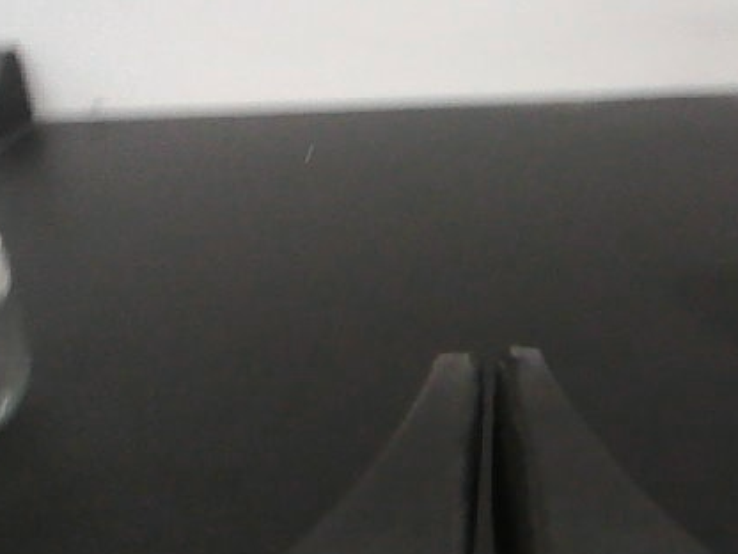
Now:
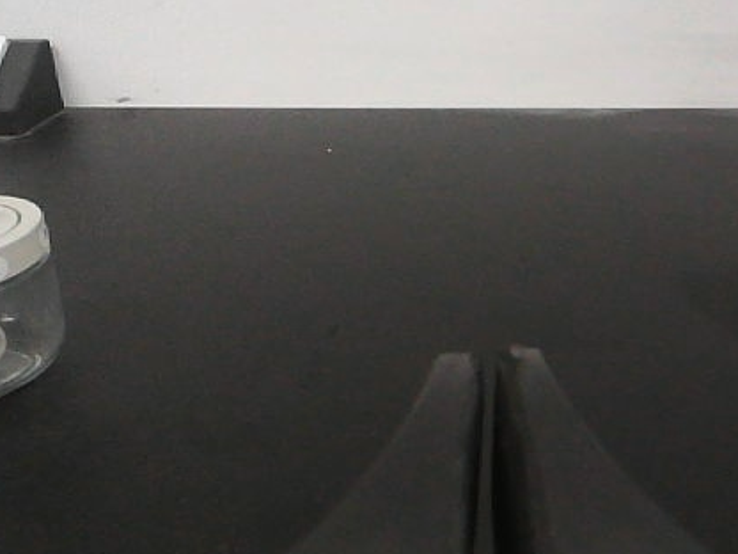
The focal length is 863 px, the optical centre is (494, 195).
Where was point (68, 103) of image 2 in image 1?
[38, 117]
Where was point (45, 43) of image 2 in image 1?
[11, 53]
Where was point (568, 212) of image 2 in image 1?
[559, 215]
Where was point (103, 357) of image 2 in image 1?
[73, 400]
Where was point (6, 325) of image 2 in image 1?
out of view
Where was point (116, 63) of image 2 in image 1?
[86, 71]
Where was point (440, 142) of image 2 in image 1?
[425, 143]
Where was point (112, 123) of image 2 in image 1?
[85, 134]
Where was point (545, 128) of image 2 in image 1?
[533, 123]
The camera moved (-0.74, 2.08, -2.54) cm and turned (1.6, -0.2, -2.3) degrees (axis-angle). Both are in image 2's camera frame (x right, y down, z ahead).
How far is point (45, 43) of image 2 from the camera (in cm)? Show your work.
Same point in image 1: (11, 53)
Lens distortion: small
With the camera's turn undone = (11, 53) rotated by (-1.6, 0.2, 2.3) degrees = (23, 59)
Parallax in x = 23 - 45 = -22 px
Pixels from centre = 23 - 494 = -471 px
Depth = (focal length * move right - pixels from centre * move ahead) / parallax = (863 * (-0.74) - (-471) * (-2.54)) / (-22) = (-638.62 - 1196.34) / (-22) = -1834.96 / (-22) = 83.4 cm
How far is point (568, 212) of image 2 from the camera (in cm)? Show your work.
Same point in image 1: (559, 215)
Lens distortion: small
With the camera's turn undone = (559, 215) rotated by (-1.6, 0.2, 2.3) degrees = (561, 242)
Parallax in y = 242 - 212 = 30 px
Pixels from centre = 242 - 195 = 47 px
Depth = (focal length * move down - pixels from centre * move ahead) / parallax = (863 * 2.08 - 47 * (-2.54)) / 30 = (1795.04 - (-119.38)) / 30 = 1914.42 / 30 = 63.8 cm
